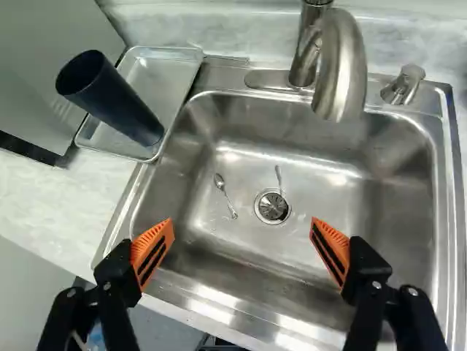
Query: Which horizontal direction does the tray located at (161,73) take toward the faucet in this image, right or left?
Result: right
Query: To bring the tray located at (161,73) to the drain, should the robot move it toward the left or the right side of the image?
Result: right
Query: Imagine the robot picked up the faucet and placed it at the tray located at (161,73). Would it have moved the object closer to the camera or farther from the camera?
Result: farther
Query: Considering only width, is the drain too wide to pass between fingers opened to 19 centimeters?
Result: no
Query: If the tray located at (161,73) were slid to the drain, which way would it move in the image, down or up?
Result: down
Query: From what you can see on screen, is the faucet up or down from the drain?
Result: up
